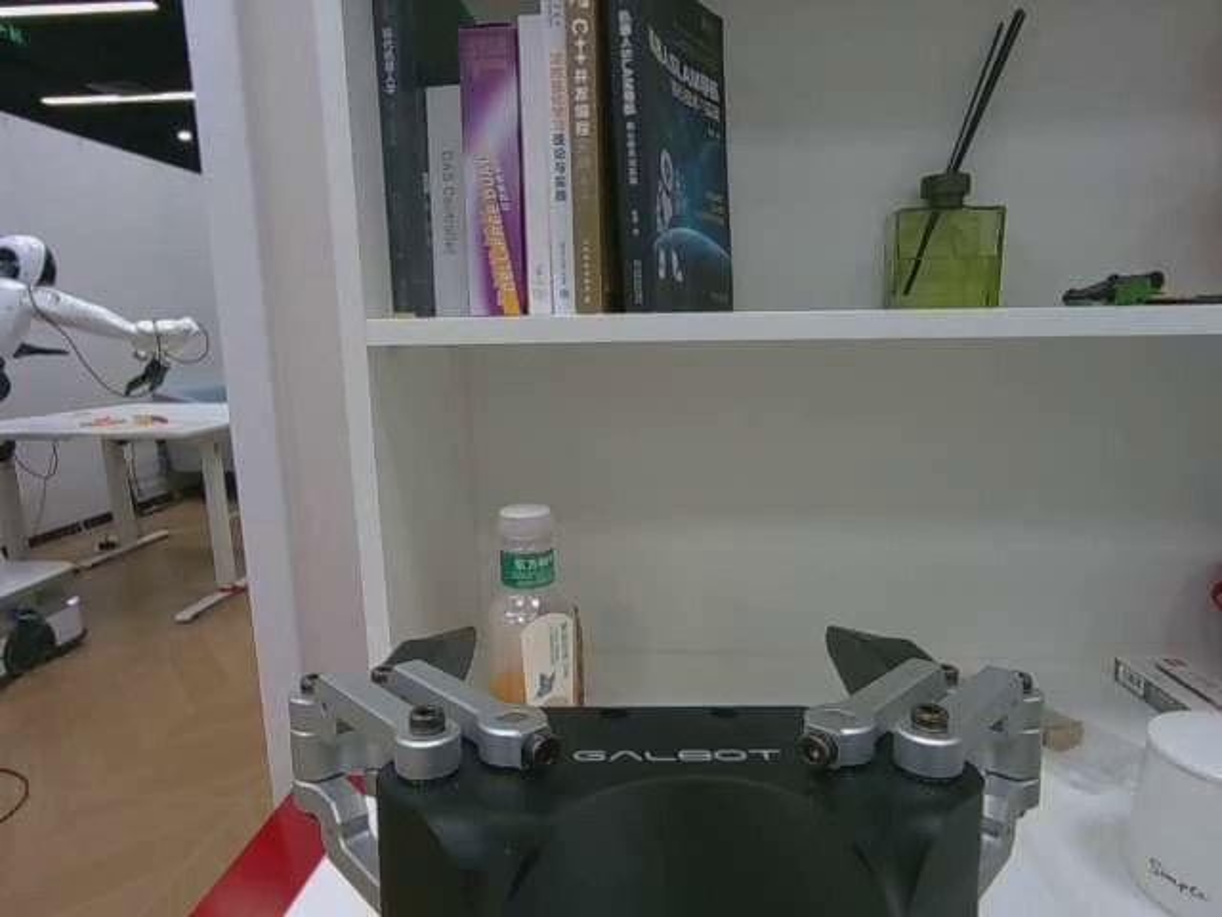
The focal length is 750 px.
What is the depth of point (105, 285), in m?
4.285
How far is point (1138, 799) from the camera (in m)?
0.439
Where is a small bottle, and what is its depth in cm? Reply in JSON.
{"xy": [957, 272], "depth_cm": 65.2}
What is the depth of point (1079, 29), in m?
0.639
